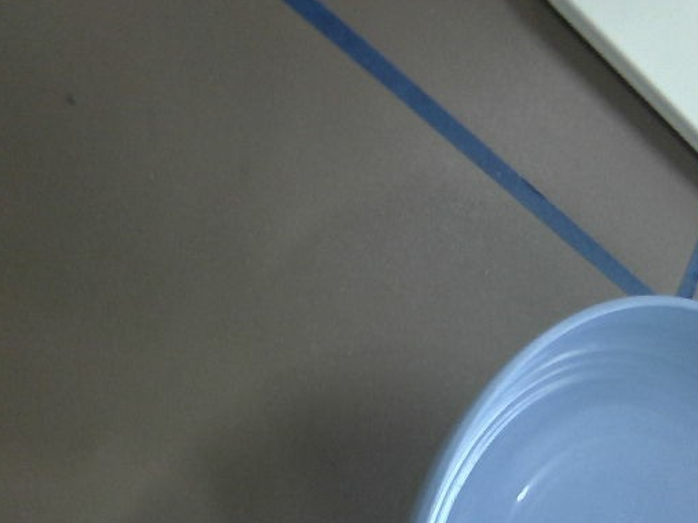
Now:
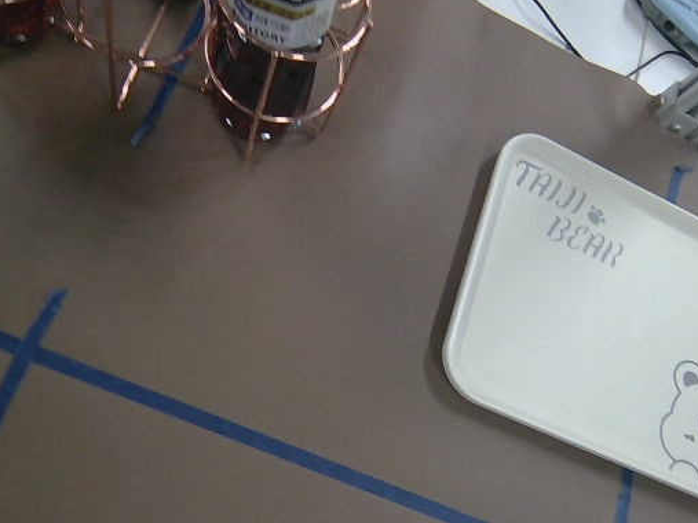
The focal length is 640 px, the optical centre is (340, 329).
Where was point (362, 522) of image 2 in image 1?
[356, 107]
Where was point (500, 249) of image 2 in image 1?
out of view
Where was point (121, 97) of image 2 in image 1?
out of view
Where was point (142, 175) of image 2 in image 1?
out of view
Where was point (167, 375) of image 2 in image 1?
out of view
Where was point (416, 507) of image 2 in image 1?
[442, 119]
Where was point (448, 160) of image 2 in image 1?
out of view
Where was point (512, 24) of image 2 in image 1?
out of view
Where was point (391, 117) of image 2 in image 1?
out of view
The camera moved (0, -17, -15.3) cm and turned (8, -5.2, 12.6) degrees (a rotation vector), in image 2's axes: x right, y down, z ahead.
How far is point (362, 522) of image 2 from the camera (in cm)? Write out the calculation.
Same point in image 1: (356, 107)
Lens distortion: small
Without the rotation = (356, 107) rotated by (-8, 5.2, -12.6) degrees = (375, 197)
Parallax in y = 197 − 522 = -325 px
Pixels from centre = 197 − 329 = -132 px
Depth = (focal length × move down − pixels from centre × move ahead) ÷ parallax = (640 × (-17) − (-132) × (-15.3)) ÷ (-325) = (-10880 − 2019.6) ÷ (-325) = -12899.6 ÷ (-325) = 39.7 cm
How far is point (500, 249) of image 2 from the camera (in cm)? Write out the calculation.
Same point in image 1: out of view, so can't triangulate
Depth ≈ 47.4 cm
